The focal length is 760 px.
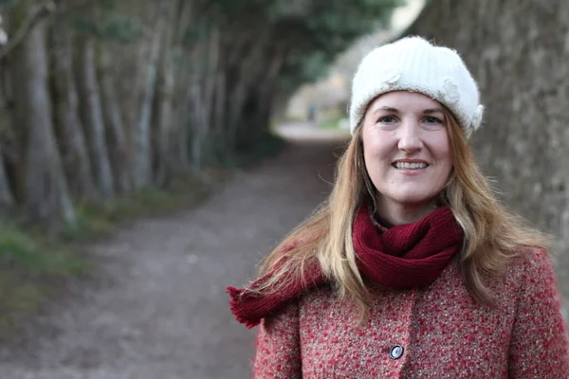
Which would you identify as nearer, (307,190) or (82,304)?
(82,304)

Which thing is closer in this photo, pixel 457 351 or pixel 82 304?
pixel 457 351

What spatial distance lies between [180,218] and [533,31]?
29.6ft

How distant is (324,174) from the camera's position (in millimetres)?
22219

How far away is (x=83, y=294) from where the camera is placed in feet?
26.5

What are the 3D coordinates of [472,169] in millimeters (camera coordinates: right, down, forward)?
(505, -55, 2045)

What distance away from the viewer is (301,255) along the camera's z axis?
211cm

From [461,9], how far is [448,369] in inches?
234

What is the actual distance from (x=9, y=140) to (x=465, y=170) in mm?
8943

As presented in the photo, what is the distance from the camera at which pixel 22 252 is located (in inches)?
327

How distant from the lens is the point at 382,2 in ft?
58.7

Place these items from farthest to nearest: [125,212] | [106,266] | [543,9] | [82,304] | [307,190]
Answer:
[307,190]
[125,212]
[106,266]
[82,304]
[543,9]

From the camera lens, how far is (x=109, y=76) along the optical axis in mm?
13578

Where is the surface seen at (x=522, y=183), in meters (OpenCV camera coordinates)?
(1.79, -0.05, 5.72)

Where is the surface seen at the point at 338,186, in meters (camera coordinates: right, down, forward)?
(0.15, -0.01, 2.19)

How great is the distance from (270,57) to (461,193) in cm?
2508

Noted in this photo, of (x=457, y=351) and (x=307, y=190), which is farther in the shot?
(x=307, y=190)

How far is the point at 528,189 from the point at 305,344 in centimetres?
395

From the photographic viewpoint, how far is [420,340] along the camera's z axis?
75.9 inches

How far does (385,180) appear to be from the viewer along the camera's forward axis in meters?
2.05

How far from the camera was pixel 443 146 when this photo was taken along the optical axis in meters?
2.01

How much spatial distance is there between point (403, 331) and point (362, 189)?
0.43 metres

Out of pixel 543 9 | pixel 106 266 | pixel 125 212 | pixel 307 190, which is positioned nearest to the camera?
pixel 543 9
